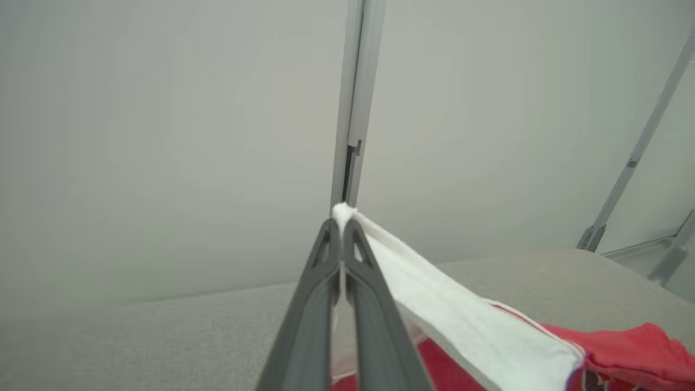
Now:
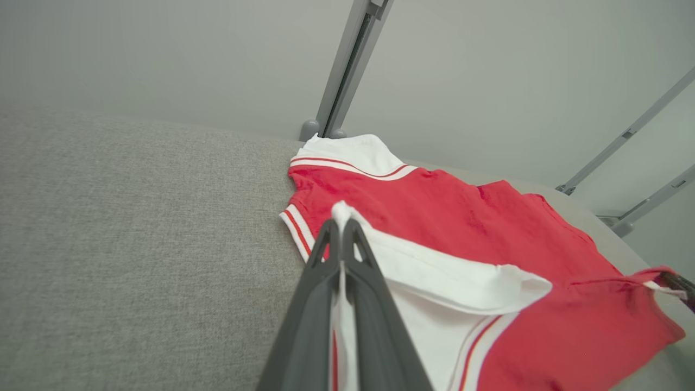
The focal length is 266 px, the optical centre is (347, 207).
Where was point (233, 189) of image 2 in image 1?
[247, 366]
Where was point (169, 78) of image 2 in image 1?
[194, 243]
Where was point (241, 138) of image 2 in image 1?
[252, 305]
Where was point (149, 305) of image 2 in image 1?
out of view
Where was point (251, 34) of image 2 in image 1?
[254, 194]
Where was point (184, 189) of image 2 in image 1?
[209, 378]
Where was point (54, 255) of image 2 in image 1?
out of view
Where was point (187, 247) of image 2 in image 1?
out of view
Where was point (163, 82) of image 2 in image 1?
[190, 247]
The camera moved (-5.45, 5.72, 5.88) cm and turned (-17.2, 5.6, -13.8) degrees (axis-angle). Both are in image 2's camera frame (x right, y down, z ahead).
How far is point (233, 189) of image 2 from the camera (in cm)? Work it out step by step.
Same point in image 1: (247, 366)
Lens distortion: small
With the camera's turn undone = (247, 366) rotated by (17.2, -5.6, 13.8) degrees = (205, 249)
Shift in y = 249 - 189 = 60 px
Pixels from centre = 249 - 207 = 42 px
Depth = (focal length * move down - pixels from centre * move ahead) / shift = (266 * 5.72 - 42 * 5.88) / 60 = (1521.52 - 246.96) / 60 = 1274.56 / 60 = 21.2 cm
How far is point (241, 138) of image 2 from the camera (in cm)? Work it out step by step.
Same point in image 1: (252, 305)
Lens distortion: small
With the camera's turn undone = (252, 305) rotated by (17.2, -5.6, 13.8) degrees = (216, 196)
Shift in y = 196 - 138 = 58 px
Pixels from centre = 196 - 207 = -11 px
Depth = (focal length * move down - pixels from centre * move ahead) / shift = (266 * 5.72 - (-11) * 5.88) / 58 = (1521.52 - (-64.68)) / 58 = 1586.2 / 58 = 27.3 cm
